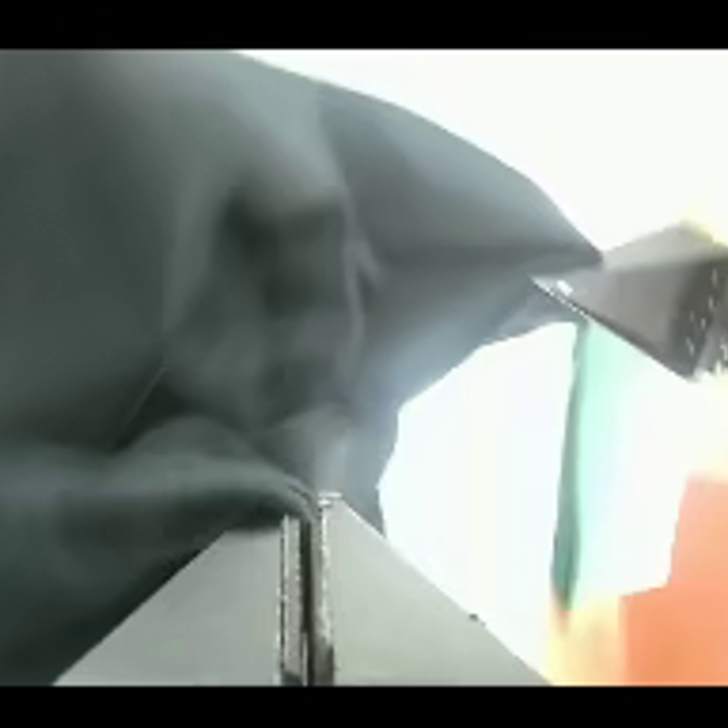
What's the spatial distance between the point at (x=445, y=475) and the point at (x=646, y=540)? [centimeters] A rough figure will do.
about 52 cm
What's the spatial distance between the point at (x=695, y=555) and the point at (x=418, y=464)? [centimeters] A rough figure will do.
about 62 cm
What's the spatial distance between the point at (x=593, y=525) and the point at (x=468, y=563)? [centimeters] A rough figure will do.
about 33 cm
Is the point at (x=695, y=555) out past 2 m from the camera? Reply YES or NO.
NO
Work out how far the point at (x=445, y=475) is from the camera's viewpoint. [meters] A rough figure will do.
about 0.70 m
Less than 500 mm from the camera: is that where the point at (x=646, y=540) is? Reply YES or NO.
NO
